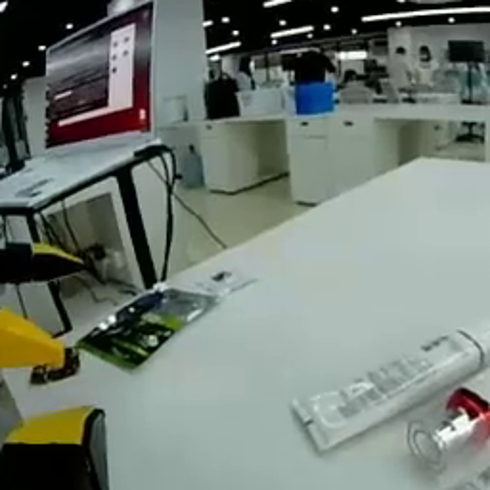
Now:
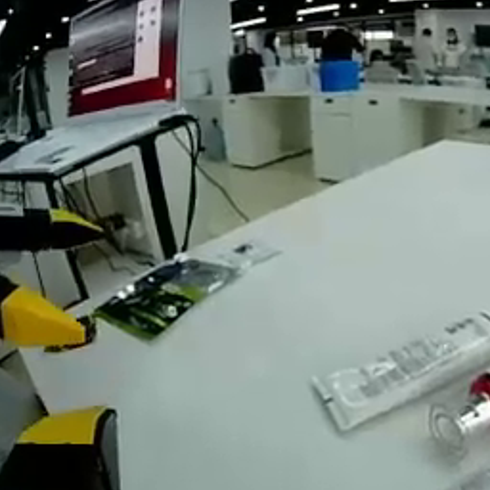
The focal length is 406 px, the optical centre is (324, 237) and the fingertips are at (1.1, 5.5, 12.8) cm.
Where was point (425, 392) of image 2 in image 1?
[403, 410]
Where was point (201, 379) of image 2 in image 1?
[184, 406]
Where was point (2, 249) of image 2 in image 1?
out of view
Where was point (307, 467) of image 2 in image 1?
[288, 488]
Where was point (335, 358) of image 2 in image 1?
[316, 379]
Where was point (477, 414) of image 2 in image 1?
[454, 428]
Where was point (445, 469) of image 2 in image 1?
[424, 484]
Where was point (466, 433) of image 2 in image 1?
[443, 448]
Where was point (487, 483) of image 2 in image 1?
out of view
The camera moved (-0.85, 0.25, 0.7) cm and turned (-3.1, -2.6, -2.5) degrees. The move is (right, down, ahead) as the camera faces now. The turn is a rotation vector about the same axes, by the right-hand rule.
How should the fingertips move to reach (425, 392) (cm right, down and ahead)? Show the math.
Same point in image 1: (403, 410)
Lens distortion: too large to triangulate
Depth by eye: about 29.3 cm
Right of the camera: about 7.9 cm
Down from the camera: about 12.1 cm
Offset = (right, down, depth) - fingertips = (7.9, 12.1, 29.3) - (1.1, 5.5, 12.8) = (6.8, 6.6, 16.5) cm
Would the fingertips close on that exact spot? no
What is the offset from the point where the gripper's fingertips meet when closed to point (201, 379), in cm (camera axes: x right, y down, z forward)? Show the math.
Same point in image 1: (184, 406)
Lens distortion: too large to triangulate
Depth by eye: about 32.0 cm
Right of the camera: about -10.5 cm
Down from the camera: about 12.1 cm
Offset = (right, down, depth) - fingertips = (-10.5, 12.1, 32.0) - (1.1, 5.5, 12.8) = (-11.6, 6.6, 19.2) cm
Would the fingertips close on that exact spot? no
